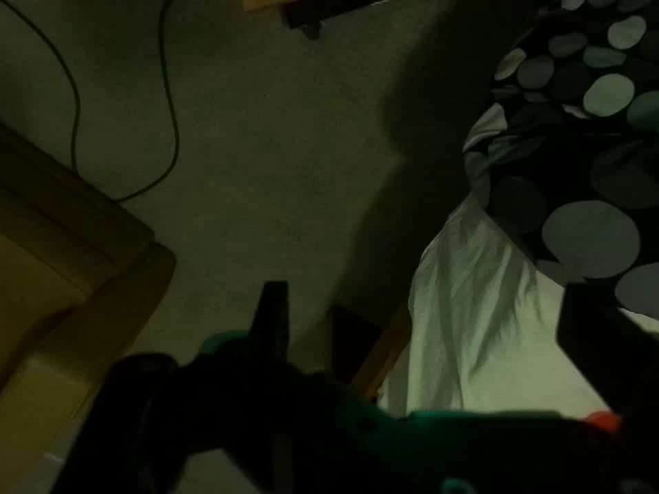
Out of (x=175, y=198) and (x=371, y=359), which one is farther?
(x=175, y=198)

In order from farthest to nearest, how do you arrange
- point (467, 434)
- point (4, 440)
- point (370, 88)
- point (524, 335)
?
point (370, 88) → point (4, 440) → point (524, 335) → point (467, 434)

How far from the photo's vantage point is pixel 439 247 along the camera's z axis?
910 millimetres

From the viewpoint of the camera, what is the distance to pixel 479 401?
2.394ft

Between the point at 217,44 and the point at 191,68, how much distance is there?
86 mm

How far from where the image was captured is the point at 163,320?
1532 mm

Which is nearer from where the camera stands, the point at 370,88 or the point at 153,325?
the point at 370,88

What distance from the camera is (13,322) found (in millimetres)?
1081

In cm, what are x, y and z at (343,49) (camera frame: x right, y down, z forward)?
(3.4, -48.0, 122.5)

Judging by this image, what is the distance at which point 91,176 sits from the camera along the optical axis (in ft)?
4.348

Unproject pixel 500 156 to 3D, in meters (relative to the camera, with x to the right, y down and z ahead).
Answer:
(0.235, -0.126, 0.697)

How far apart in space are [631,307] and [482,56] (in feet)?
2.755

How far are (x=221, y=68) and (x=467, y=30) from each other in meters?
0.602

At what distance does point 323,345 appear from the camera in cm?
158.8

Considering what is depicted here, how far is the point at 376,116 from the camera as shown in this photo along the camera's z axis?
51.32 inches

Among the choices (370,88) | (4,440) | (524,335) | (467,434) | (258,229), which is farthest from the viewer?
(258,229)

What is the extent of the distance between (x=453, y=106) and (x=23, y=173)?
1.059 metres

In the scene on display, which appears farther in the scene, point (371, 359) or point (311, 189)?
point (311, 189)

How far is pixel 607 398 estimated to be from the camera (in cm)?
13.4

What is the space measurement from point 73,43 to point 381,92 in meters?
0.747

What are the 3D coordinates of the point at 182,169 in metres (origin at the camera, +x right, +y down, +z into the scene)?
(-0.391, -0.206, 1.342)

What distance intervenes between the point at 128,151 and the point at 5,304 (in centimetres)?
46.7

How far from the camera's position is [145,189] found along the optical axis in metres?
1.362
